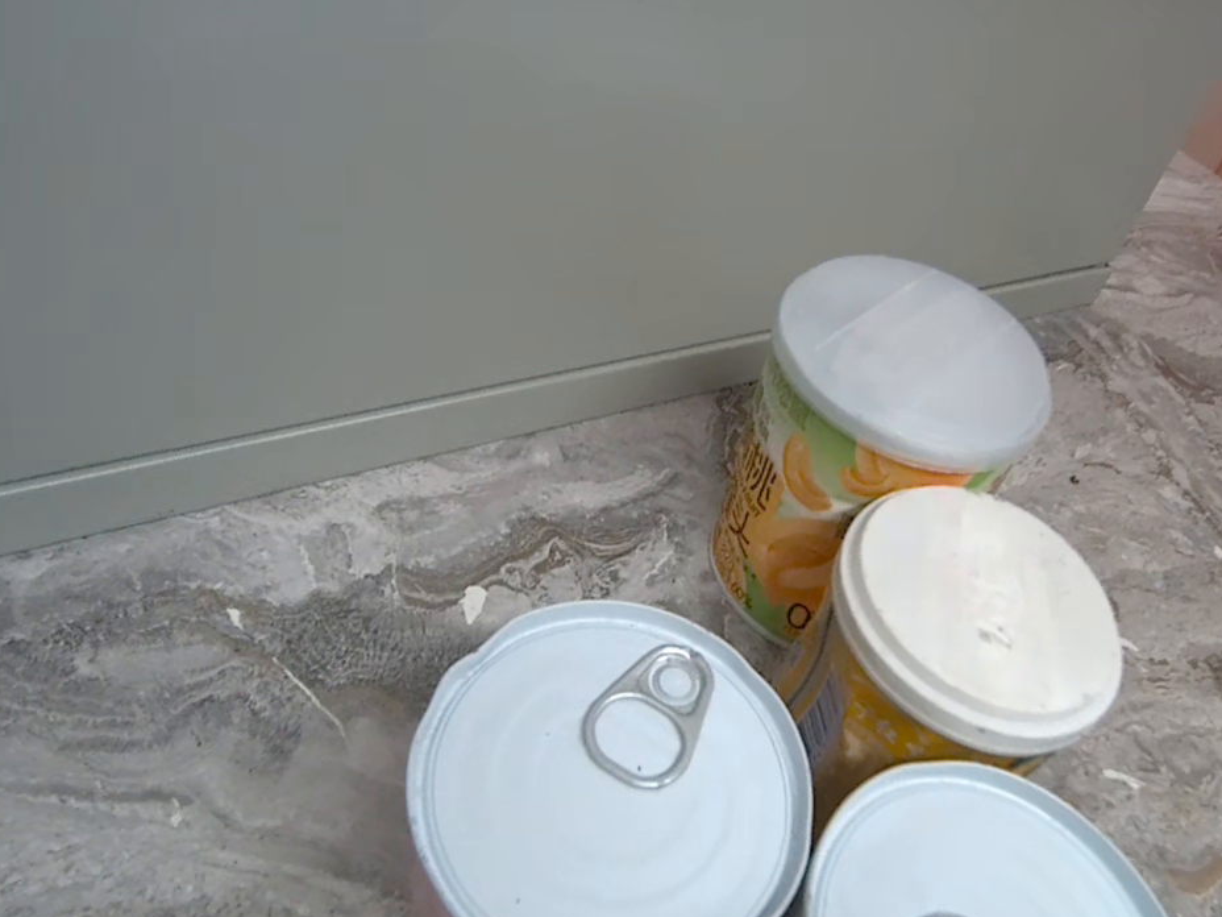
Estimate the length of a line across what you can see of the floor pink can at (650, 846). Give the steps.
Real span ≈ 7.0 cm
Endpoints: (411, 859), (808, 839)
Apparent span = √((808 - 411)² + (859 - 839)²) = 398 px
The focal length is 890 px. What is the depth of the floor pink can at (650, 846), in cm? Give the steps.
Depth = focal length × real span / apparent span = 890 × 7.0 / 398 = 15.7 cm
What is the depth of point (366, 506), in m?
0.272
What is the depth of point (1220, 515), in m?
0.369
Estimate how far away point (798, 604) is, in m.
0.260
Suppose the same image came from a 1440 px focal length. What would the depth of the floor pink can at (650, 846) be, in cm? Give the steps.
Depth = focal length × real span / apparent span = 1440 × 7.0 / 398 = 25.3 cm
